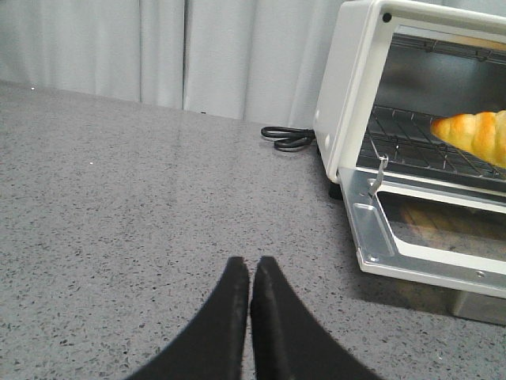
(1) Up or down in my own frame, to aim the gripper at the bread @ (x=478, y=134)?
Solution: Down
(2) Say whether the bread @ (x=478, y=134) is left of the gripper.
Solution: No
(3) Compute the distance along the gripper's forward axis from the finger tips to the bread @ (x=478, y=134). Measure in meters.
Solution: 0.263 m
